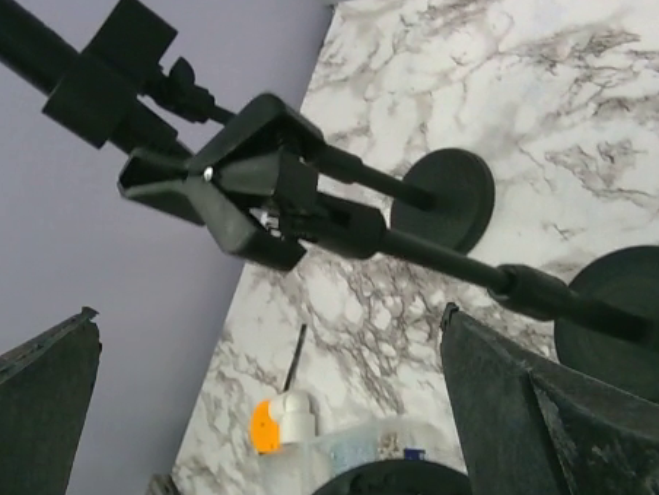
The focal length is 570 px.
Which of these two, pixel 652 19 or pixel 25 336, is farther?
pixel 25 336

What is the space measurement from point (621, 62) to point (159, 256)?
1.898 feet

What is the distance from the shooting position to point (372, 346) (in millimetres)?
556

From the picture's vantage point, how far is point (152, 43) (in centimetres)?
35.1

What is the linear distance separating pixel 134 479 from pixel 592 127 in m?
0.760

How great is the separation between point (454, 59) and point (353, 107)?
0.488 feet

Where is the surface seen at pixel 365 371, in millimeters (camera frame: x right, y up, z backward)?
(33, -119, -555)

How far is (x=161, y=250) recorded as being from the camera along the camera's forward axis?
767mm

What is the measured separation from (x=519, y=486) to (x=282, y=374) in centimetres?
57.5

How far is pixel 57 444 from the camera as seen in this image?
118mm

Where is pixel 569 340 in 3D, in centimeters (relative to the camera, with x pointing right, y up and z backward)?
(15.9, -6.2, -39.1)

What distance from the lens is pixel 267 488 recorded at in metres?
0.627

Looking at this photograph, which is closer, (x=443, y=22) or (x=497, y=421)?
(x=497, y=421)

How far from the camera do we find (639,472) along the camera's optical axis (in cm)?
6.8

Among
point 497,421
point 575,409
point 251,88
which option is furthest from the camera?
point 251,88

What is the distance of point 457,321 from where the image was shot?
0.455ft

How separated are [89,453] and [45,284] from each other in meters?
0.258

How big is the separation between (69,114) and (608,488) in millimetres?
323

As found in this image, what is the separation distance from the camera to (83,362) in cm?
13.4

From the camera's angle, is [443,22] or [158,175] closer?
[158,175]

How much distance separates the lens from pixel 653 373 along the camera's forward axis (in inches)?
13.55

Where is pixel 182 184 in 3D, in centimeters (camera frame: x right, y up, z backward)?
(-4.8, 2.0, -18.3)

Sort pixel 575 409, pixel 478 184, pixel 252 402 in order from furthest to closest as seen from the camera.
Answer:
pixel 252 402, pixel 478 184, pixel 575 409
